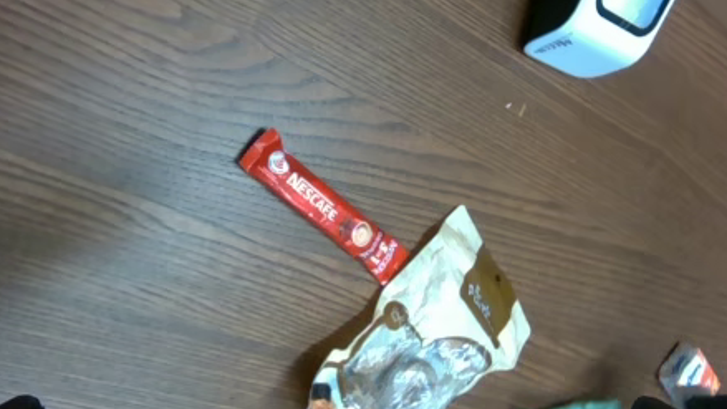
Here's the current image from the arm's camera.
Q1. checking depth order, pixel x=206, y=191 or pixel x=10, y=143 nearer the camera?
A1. pixel x=10, y=143

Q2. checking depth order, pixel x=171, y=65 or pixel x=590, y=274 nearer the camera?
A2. pixel x=171, y=65

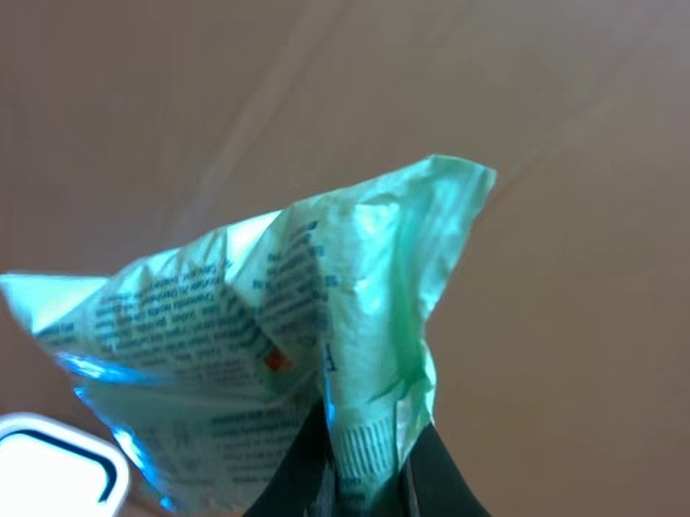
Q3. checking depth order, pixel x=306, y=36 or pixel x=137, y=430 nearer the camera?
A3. pixel x=137, y=430

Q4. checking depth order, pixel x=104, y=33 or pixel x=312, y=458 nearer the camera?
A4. pixel x=312, y=458

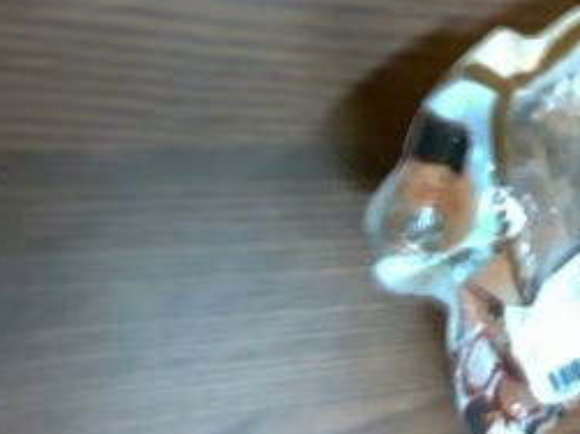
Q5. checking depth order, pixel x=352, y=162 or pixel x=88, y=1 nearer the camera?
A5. pixel x=88, y=1

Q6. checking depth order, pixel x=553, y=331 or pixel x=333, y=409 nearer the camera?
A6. pixel x=553, y=331

